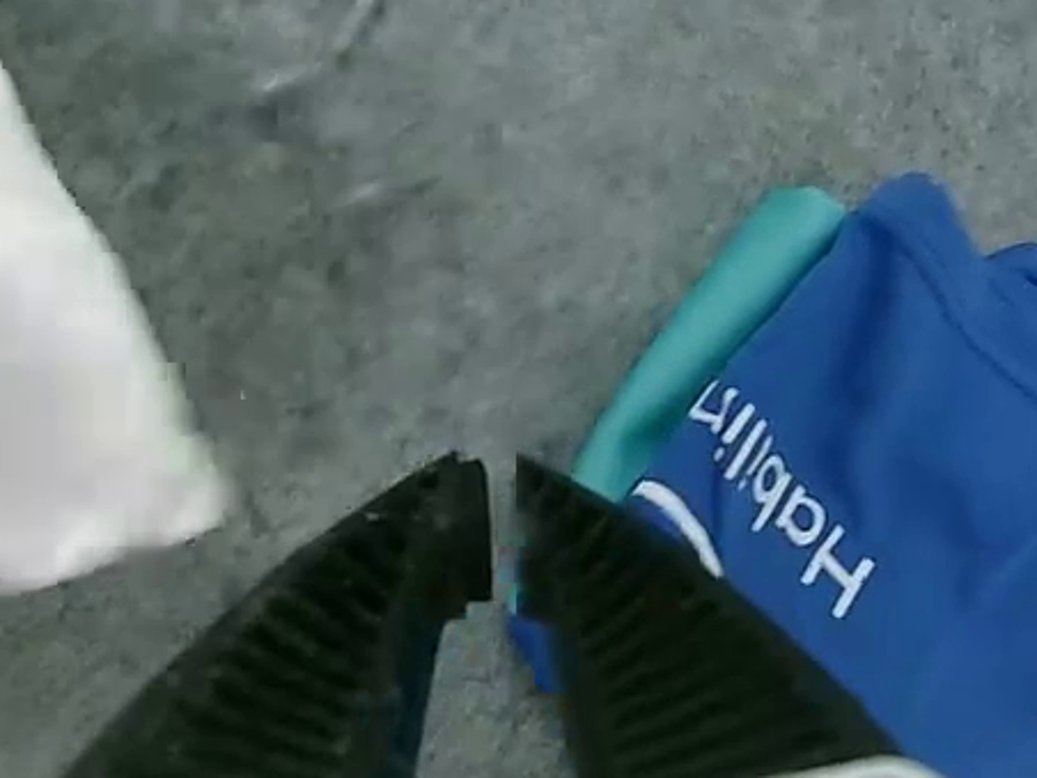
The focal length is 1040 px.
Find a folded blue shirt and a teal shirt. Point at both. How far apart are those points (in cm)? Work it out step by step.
Folded blue shirt: pixel (937, 501), depth ≈ 29.2 cm
Teal shirt: pixel (721, 349), depth ≈ 27.9 cm
Offset across the image ≈ 7.5 cm
Depth offset = 29.2 - 27.9 = 1.3 cm
Distance = sqrt(offset across the image^2 + depth offset^2) = sqrt(7.5^2 + 1.3^2) = 7.6 cm
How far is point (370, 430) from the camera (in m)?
0.26
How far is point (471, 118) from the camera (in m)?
0.27
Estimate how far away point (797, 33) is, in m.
0.31
